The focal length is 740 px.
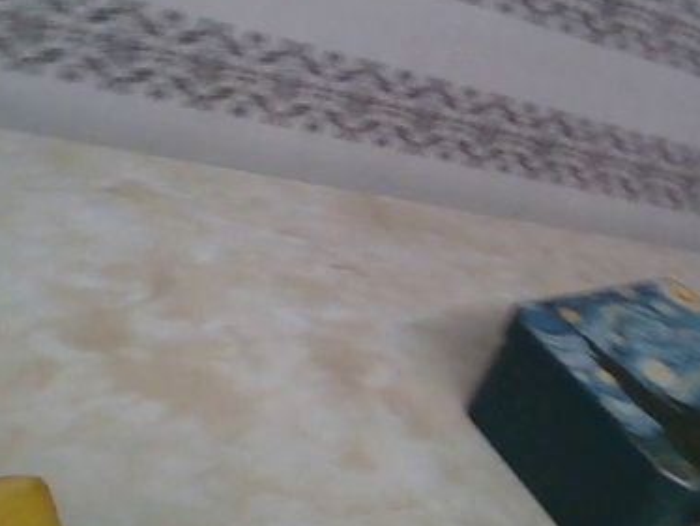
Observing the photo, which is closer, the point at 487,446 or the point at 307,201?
the point at 487,446

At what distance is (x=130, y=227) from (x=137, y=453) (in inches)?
7.14

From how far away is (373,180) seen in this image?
627 mm

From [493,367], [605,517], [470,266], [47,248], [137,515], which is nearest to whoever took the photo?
[137,515]

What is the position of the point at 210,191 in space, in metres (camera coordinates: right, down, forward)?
(-0.099, -0.051, 0.542)

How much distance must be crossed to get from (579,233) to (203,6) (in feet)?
1.291

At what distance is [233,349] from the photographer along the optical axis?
41.5 cm

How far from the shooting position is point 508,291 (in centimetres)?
56.0

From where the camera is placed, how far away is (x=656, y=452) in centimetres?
32.7

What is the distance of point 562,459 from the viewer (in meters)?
0.367

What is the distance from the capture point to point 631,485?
13.08 inches

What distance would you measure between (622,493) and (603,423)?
33mm

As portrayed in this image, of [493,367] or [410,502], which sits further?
[493,367]

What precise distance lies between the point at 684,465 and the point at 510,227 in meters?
0.349

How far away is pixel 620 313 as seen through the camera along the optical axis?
0.422 m

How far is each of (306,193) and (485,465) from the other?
0.273 meters

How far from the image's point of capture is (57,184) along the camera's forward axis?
0.494 meters

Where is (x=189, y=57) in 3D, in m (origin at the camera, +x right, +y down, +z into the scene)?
(-0.115, -0.149, 0.544)

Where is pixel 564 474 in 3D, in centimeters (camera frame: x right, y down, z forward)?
(10.9, 10.7, 36.7)

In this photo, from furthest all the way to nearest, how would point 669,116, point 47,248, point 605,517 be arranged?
1. point 669,116
2. point 47,248
3. point 605,517

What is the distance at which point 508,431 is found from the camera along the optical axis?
15.68 inches

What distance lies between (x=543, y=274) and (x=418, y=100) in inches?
6.95

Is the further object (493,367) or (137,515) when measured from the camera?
(493,367)
